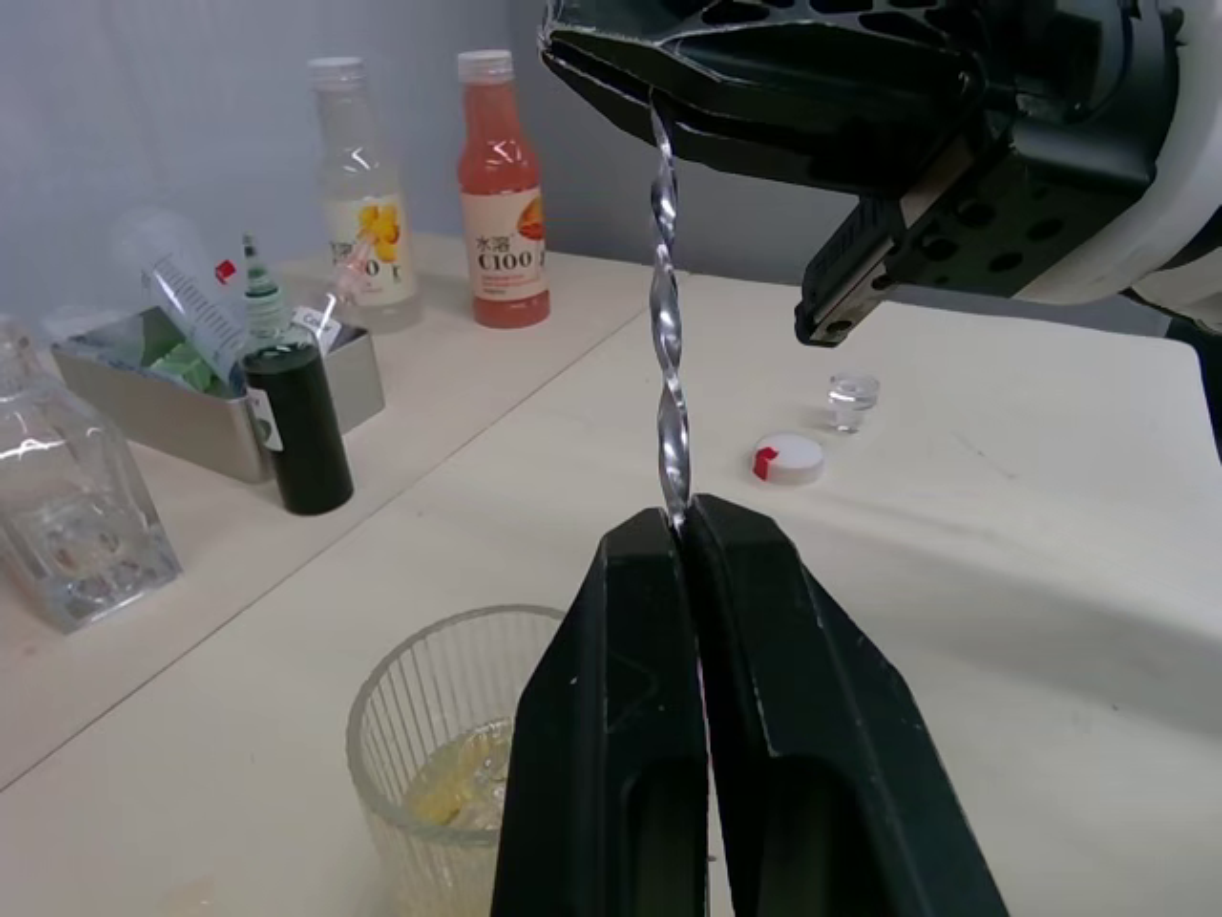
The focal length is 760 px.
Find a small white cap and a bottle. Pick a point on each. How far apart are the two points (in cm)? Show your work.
Small white cap: at (482, 67), depth ≈ 53.4 cm
Bottle: at (499, 167), depth ≈ 55.9 cm
Difference across the image ≈ 6.3 cm
Depth difference = 55.9 − 53.4 = 2.5 cm
Total distance = √(difference across the image² + depth difference²) = √(6.3² + 2.5²) = 6.8 cm
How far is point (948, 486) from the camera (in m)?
0.40
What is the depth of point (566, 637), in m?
0.07
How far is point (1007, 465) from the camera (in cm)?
41.6
